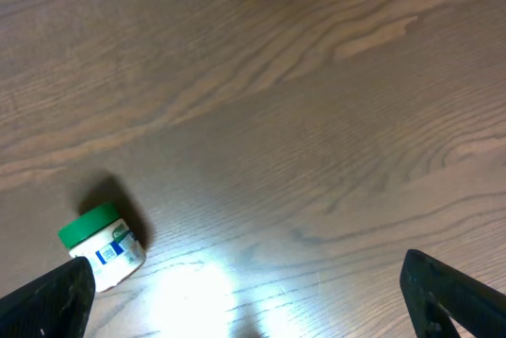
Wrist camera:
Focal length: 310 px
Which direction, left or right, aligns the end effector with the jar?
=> left
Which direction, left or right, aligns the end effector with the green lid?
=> left
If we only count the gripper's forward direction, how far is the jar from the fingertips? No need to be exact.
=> 8 inches
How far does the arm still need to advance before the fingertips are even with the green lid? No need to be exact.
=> 8 inches
